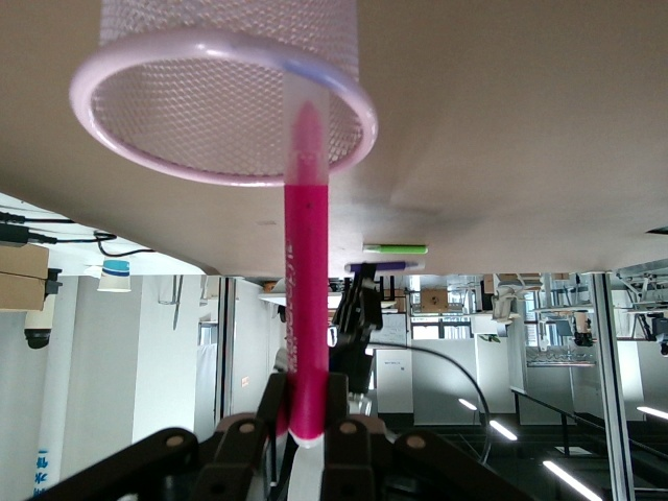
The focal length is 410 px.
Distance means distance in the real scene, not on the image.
How far do you reckon the point at (646,213) is from the point at (29,51)?
=> Close to 71.2 cm.
What's the camera's distance to the magenta pen at (306,282)?
=> That's 13.9 cm.
Estimate the distance from the camera to the green pen at (395,249).
=> Approximately 79.6 cm.
How far from the camera would you say the point at (454,48) is?
=> 23.2 cm or so.
Figure out the depth difference between the point at (646,213) and the closer point at (286,135)
=> About 44.6 cm.
How far are the magenta pen at (306,282) and the green pen at (395,249) from each other?
=> Straight line: 66.9 cm.
